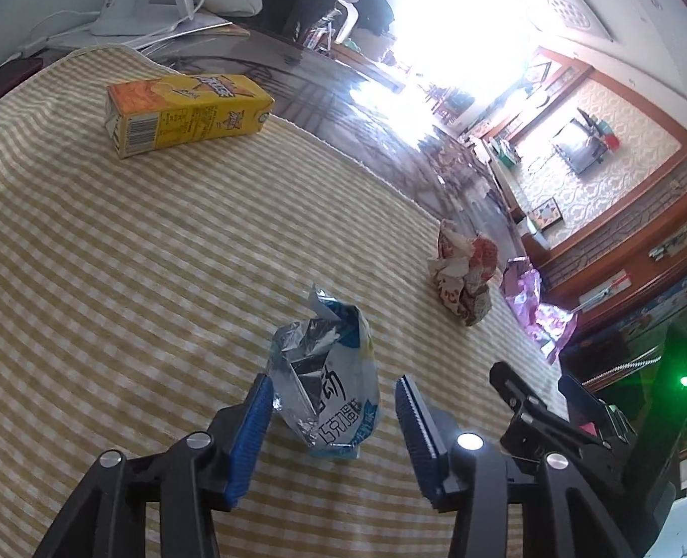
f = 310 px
- dist the spot at pixel (194, 271) to the spot at pixel (495, 127) in centimeters? Answer in a sentence.
- Measured in 3D, the distance from the spot at pixel (194, 271) to the spot at pixel (495, 127) is 481 cm.
- From the spot at pixel (579, 373), how far is the spot at pixel (578, 455) in centimeters? Answer in a sentence.
- Taking depth into account, the spot at pixel (579, 373) and the spot at pixel (578, 455) are 319 cm apart.
- I'd like the distance from the camera to the spot at pixel (459, 143). [centimeters] Answer in a sentence.
- Seen from the camera, the spot at pixel (459, 143) lies at a depth of 67 cm.
- What depth does the camera see the spot at pixel (578, 455) at in centimeters? Answer in a sentence.
- Seen from the camera, the spot at pixel (578, 455) lies at a depth of 10 cm.
- Report the depth value at the spot at pixel (495, 127). [centimeters] Answer in a sentence.
- The spot at pixel (495, 127) appears at a camera distance of 373 cm.
- Give me the range from the camera to the spot at pixel (194, 271). [centimeters] Answer in a sentence.
- In this image, the depth of the spot at pixel (194, 271) is roughly 15 cm.
- Can you tell me whether the spot at pixel (523, 94) or the spot at pixel (270, 248) is closer to the camera? Answer in a sentence.
- For the spot at pixel (523, 94) versus the spot at pixel (270, 248), closer to the camera is the spot at pixel (270, 248).
